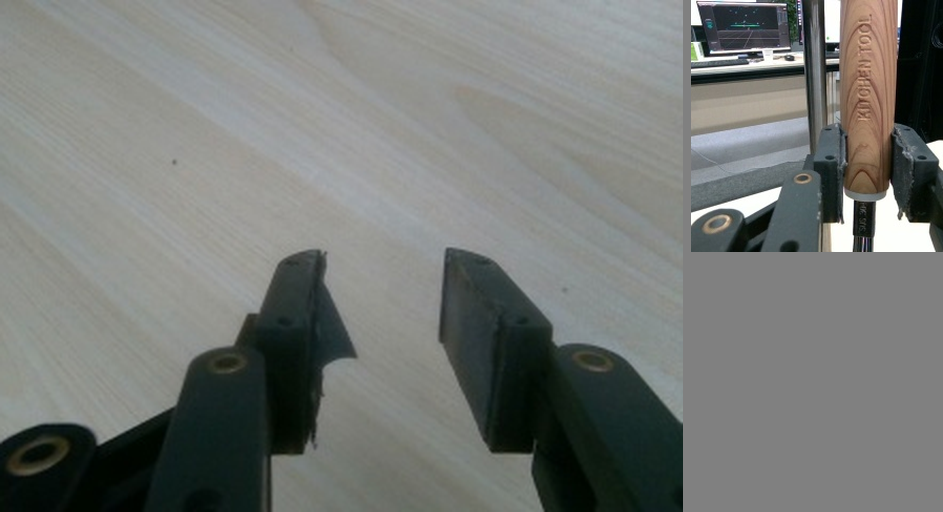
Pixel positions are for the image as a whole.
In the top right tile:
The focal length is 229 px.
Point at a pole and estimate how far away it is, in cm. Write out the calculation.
Position in the image: (815, 74)
Edge pixels: (806, 77), (826, 76)
Apparent size = √((826 − 806)² + (77 − 76)²) = 20 px
Physical size ≈ 1.7 cm
Distance = focal length × physical size ÷ apparent size = 229 × 1.7 ÷ 20 = 19.5 cm
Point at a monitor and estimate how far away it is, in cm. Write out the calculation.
Position in the image: (744, 25)
Edge pixels: (705, 27), (788, 27)
Apparent size = 788 − 705 = 83 px
Physical size ≈ 59.8 cm
Distance = focal length × physical size ÷ apparent size = 229 × 59.8 ÷ 83 = 165.0 cm
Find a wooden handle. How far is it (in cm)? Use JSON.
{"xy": [868, 100], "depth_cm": 9.8}
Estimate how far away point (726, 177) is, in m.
1.618
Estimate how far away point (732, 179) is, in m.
1.613
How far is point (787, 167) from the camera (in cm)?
177.5
